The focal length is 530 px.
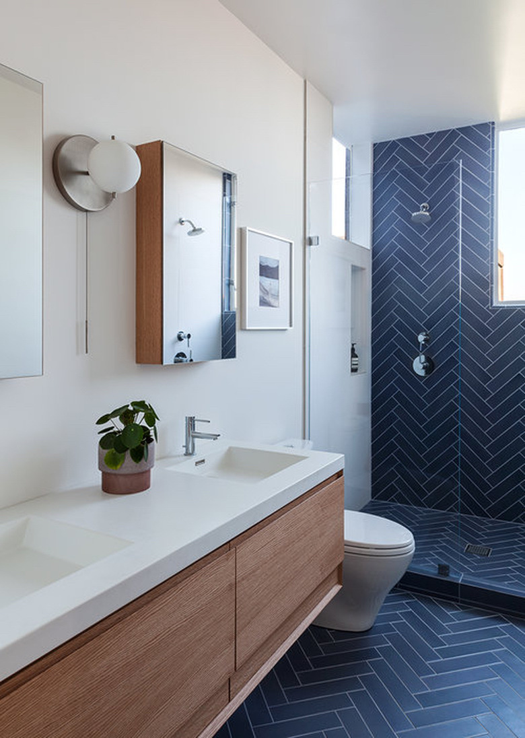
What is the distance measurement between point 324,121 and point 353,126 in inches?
21.4

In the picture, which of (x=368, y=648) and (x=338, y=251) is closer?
(x=368, y=648)

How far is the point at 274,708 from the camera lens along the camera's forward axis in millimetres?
1929

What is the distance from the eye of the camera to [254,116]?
2514 mm

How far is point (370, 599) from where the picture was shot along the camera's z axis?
235 centimetres

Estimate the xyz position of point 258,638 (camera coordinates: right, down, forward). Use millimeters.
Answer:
(-10, 712, 1416)

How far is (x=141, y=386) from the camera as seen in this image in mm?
1842

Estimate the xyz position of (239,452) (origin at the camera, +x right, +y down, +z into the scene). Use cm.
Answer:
(-9, 32, 207)

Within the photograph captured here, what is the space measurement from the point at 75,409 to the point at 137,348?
0.33 m

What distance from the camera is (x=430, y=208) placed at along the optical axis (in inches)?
118

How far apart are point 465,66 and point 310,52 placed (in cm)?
86

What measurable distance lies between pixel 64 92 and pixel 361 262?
206 cm

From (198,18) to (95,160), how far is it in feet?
3.30

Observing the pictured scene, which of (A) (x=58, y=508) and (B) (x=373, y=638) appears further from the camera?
(B) (x=373, y=638)

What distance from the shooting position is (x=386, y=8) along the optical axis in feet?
7.68

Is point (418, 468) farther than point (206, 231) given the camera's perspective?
Yes

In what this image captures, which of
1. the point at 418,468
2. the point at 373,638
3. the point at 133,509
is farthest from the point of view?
the point at 418,468

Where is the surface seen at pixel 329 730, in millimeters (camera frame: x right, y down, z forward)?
(228, 1234, 1824)

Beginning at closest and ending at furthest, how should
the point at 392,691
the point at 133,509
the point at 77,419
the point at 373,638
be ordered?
the point at 133,509, the point at 77,419, the point at 392,691, the point at 373,638

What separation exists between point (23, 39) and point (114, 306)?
0.75m

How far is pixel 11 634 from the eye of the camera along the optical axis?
78cm

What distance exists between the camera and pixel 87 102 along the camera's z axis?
160 centimetres

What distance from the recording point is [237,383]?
2422mm
